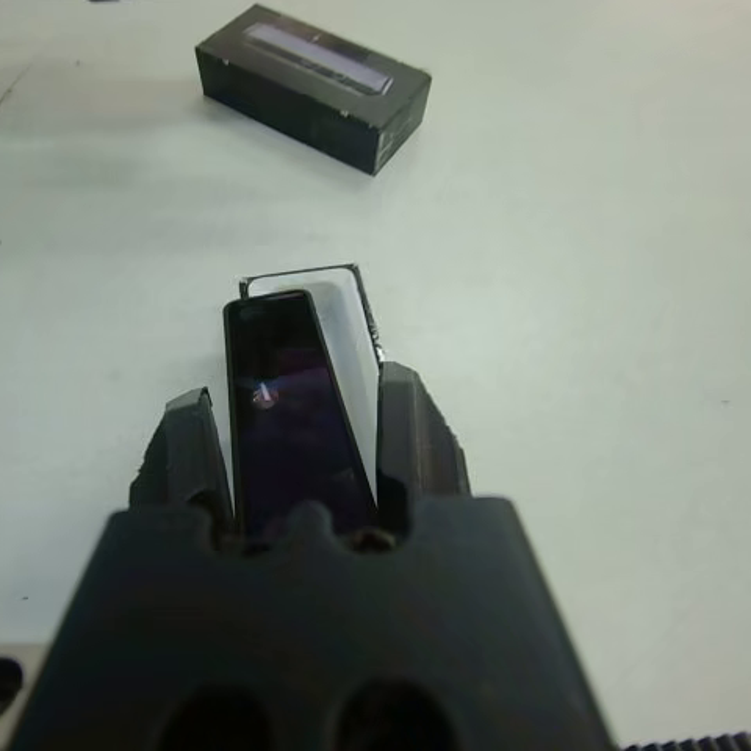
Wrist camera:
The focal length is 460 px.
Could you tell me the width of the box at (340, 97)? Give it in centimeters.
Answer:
5.6 centimeters.
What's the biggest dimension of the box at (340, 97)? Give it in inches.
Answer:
4.6 inches.
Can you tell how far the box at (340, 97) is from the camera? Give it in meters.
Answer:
0.223 meters.
